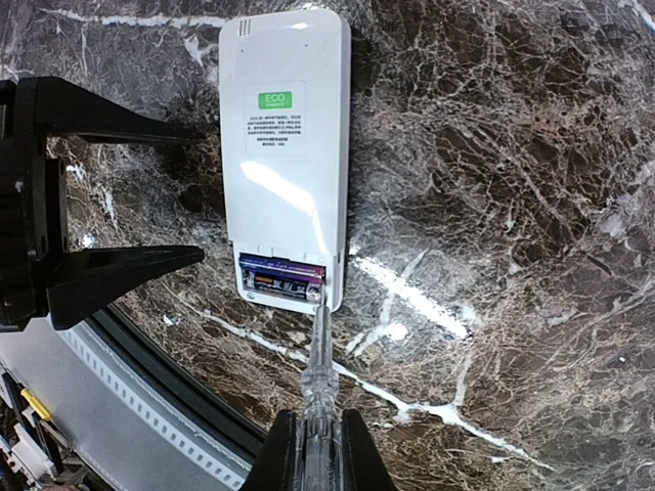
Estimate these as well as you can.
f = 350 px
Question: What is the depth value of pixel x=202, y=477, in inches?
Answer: 11.8in

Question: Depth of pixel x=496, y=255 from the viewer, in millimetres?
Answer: 140mm

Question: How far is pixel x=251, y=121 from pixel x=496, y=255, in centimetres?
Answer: 12.1cm

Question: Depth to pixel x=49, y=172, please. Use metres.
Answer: 0.134m

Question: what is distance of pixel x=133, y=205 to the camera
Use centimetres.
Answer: 20.4cm

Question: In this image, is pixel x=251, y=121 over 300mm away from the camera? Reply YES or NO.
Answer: NO

